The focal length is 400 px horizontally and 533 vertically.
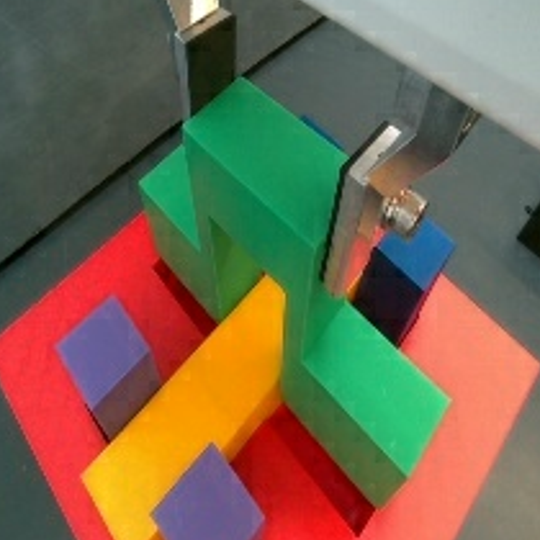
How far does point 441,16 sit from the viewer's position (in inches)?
2.51

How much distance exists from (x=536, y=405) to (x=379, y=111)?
0.790 ft

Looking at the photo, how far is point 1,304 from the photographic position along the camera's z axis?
294 millimetres

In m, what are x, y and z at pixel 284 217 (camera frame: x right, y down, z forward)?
(0.004, -0.012, 0.129)

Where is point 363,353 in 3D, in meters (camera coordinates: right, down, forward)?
(0.039, 0.026, 0.171)

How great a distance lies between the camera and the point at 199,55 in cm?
14.1

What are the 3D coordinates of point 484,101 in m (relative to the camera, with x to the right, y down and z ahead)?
(0.034, -0.020, 0.065)

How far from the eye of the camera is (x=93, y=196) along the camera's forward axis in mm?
347

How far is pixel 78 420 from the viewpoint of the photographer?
0.679 feet

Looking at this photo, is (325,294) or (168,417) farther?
(168,417)

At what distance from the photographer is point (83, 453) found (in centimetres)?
20.0

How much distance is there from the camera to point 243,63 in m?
0.42

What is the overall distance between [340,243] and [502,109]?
60mm

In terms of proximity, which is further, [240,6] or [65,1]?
[240,6]

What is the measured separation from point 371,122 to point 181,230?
0.27 meters

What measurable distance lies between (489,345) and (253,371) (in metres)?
0.14

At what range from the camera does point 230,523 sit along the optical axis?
0.14 meters

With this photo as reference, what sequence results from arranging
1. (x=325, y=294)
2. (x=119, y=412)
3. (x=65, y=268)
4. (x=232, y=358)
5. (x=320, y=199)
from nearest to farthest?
(x=320, y=199)
(x=325, y=294)
(x=119, y=412)
(x=232, y=358)
(x=65, y=268)

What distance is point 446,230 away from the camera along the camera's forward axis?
35.1 centimetres

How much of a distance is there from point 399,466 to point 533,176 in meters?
0.33

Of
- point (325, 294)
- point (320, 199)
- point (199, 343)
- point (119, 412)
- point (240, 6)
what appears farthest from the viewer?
point (240, 6)

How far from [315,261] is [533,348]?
10.14 inches
